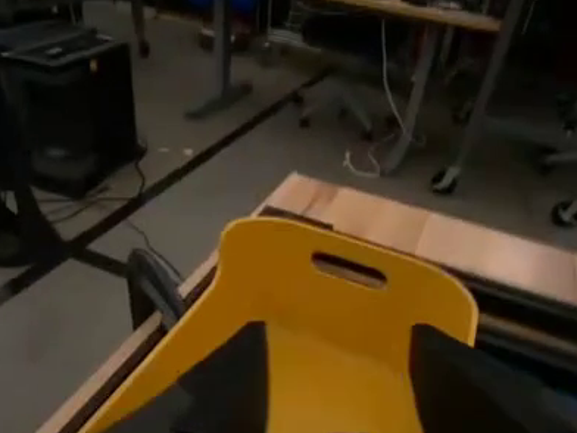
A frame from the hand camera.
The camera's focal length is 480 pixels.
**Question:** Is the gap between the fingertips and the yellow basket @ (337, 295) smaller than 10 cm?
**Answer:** no

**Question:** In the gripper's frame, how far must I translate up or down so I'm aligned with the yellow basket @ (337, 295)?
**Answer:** 5.9 cm down

